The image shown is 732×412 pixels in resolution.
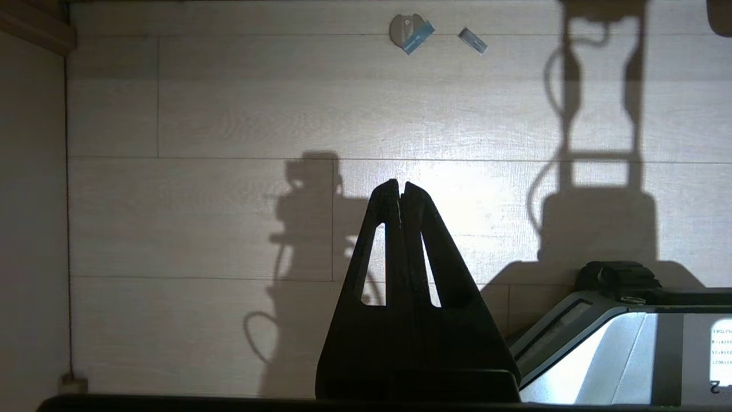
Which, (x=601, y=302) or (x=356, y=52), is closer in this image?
(x=601, y=302)

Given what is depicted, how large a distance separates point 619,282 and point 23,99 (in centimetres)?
87.6

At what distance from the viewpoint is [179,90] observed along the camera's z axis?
611 millimetres

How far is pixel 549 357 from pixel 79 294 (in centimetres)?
72.8

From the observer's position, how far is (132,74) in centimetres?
61.2

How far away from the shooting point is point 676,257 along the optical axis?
0.59 metres

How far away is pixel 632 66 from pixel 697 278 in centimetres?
35.5

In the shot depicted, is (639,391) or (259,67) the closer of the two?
(639,391)

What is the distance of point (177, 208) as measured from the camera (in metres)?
0.62

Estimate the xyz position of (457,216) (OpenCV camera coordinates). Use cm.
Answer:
(14.6, 1.3, 60.4)

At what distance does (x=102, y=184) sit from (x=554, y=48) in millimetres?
774

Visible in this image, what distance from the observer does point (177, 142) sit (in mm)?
615

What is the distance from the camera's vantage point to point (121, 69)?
612 millimetres

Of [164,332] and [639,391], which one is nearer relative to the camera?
[639,391]

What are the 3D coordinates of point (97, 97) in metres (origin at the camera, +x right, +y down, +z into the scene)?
(-0.449, -0.185, 0.616)

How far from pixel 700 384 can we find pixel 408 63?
534 mm

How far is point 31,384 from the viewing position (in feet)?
1.90

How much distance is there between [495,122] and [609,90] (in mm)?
185

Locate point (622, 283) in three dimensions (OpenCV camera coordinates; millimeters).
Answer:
(328, 97, 476)

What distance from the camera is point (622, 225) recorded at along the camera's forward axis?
594 mm

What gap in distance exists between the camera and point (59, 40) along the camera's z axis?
580 mm
